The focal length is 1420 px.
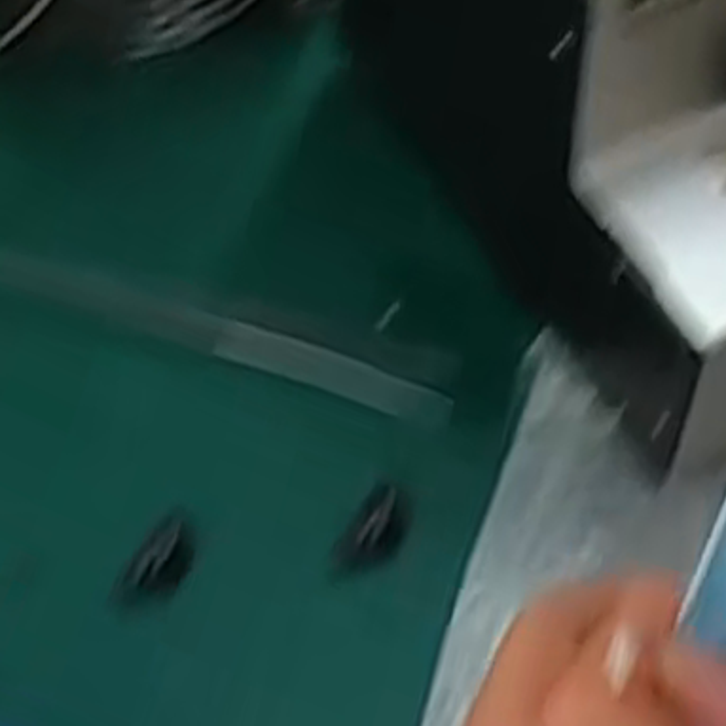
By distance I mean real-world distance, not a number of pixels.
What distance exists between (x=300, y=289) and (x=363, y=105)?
69mm

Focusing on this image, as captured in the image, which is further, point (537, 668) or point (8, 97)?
point (8, 97)

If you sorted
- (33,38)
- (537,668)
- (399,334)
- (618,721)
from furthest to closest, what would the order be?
1. (33,38)
2. (399,334)
3. (537,668)
4. (618,721)

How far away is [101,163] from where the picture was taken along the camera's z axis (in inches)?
18.90

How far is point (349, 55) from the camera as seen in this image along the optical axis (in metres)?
0.453

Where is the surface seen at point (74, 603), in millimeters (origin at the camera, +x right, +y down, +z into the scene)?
(-72, 60, 370)

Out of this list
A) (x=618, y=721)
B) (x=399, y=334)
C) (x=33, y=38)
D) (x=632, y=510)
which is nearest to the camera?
(x=618, y=721)

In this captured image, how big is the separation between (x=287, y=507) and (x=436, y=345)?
0.062m

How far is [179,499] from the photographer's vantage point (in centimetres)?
38.3

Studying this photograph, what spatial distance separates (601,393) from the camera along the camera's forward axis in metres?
0.389

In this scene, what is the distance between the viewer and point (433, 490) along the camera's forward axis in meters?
0.375

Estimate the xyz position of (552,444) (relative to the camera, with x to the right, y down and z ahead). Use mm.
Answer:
(51, 22, 380)

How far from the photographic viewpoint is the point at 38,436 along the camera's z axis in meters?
0.393

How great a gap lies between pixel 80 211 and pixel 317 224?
79 millimetres

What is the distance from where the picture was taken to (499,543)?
0.365 m

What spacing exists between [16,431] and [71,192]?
116 mm

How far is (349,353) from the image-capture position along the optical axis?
0.399m

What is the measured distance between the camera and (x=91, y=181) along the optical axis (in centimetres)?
48.2

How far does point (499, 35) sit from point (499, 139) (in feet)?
0.123

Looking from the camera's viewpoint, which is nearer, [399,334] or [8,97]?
[399,334]

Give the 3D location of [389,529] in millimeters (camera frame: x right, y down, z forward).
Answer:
(7, 43, 371)

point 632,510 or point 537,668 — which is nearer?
point 537,668

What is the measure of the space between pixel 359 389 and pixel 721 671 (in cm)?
15.1
